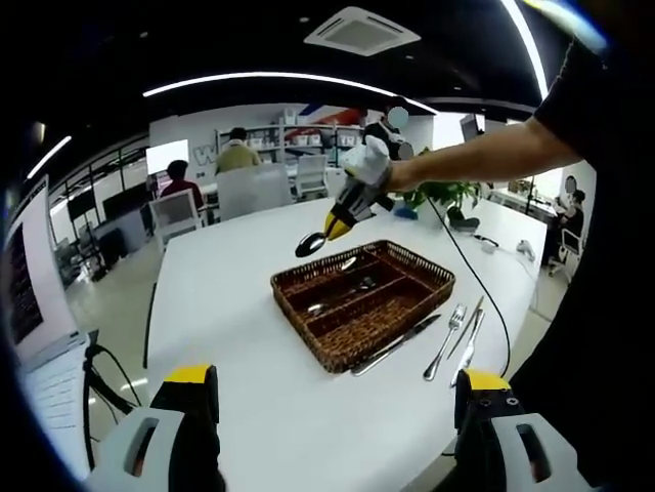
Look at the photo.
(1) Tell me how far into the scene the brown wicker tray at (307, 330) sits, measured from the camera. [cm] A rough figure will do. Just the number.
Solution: 32
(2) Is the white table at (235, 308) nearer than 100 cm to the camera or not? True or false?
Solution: true
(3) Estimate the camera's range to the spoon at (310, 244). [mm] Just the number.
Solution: 393
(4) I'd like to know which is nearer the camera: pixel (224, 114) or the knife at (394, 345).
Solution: knife at (394, 345)
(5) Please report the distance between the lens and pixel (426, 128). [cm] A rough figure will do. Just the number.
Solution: 509
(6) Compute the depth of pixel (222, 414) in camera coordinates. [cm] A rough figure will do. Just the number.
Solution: 23
